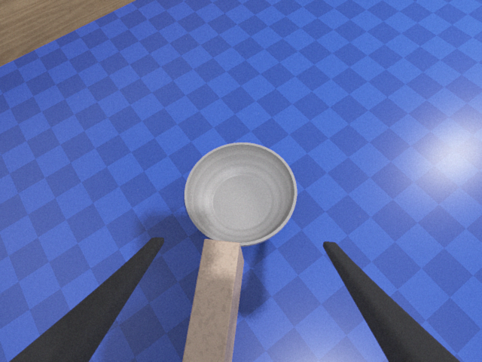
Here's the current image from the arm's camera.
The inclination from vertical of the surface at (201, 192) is 50°.
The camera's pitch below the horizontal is 64°.
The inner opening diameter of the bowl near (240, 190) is 10.2 centimeters.
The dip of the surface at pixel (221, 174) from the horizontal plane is 32°.
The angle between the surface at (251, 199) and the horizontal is 0°.
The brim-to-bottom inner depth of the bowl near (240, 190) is 2.7 centimeters.
